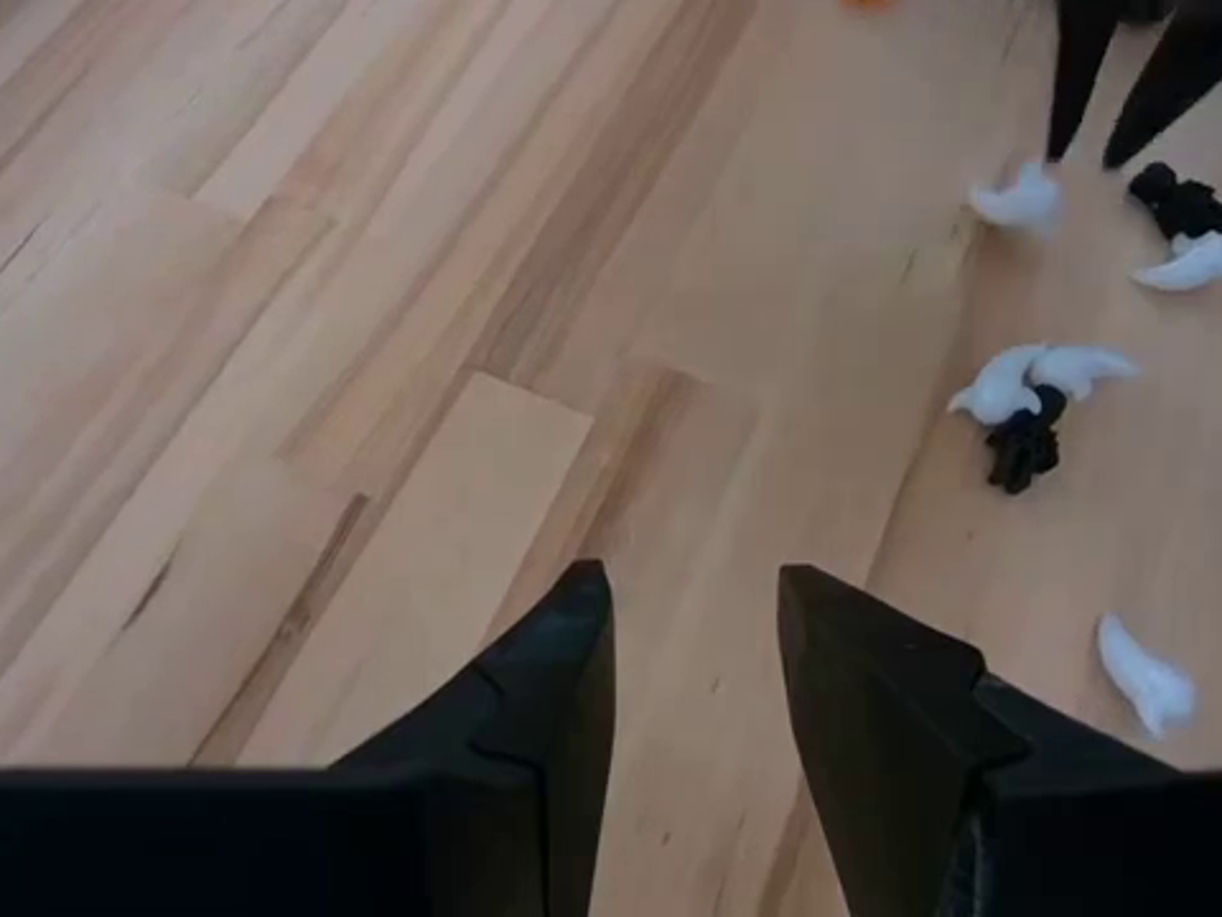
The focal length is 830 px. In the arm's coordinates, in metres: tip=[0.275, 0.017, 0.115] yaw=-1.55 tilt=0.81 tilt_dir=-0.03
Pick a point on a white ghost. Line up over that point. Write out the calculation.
White ghost: at (1157, 686)
Where the gripper would land: (656, 741)
Error right in the picture ≈ 0.136 m
Error up in the picture ≈ 0.013 m
Picture right, in the arm's axes = (cos(yaw), sin(yaw)) = (cos(-1.55), sin(-1.55)) = (0.021, -1.000)
Picture up, in the arm's axes = (-sin(yaw), cos(yaw)) = (1.000, 0.021)
Move = error right × picture right + error up × picture up = 0.136 × (0.021, -1.000) + 0.013 × (1.000, 0.021) = (0.016, -0.136) m
Goal = tip + move = (0.275, 0.017) + (0.016, -0.136) = (0.291, -0.119) m
Length of the move = √(0.016² + (-0.136)²) = 0.137 m
Lined up to begin with (within 0.02 m)? 0.137 ≥ 0.02, so no
